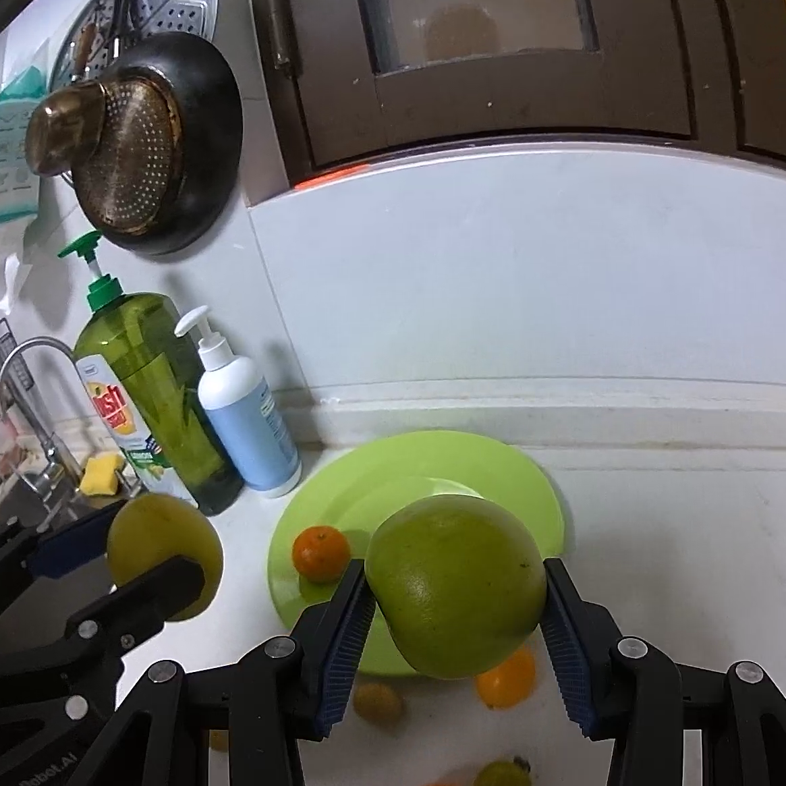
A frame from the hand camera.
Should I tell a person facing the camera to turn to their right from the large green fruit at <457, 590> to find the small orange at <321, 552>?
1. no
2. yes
2. yes
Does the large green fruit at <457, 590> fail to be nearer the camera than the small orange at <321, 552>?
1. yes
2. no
2. no
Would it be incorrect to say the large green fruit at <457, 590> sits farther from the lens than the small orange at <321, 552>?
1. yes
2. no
1. yes
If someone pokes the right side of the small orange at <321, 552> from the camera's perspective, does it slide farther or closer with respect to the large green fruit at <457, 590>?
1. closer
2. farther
2. farther
